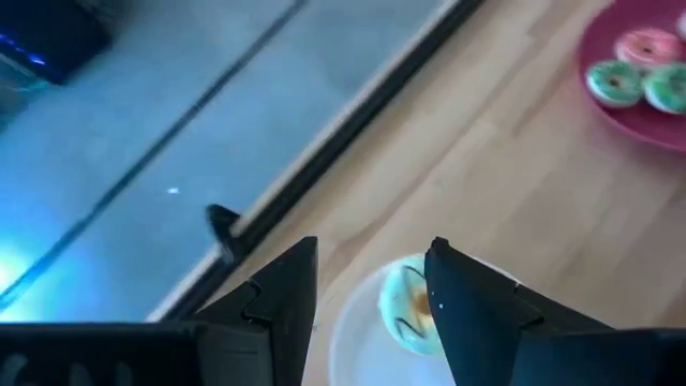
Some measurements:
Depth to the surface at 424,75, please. 42.9 centimeters
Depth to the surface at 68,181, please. 185.2 centimeters
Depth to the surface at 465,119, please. 39.0 centimeters
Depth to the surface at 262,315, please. 6.0 centimeters
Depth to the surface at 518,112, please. 37.6 centimeters
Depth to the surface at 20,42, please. 182.7 centimeters
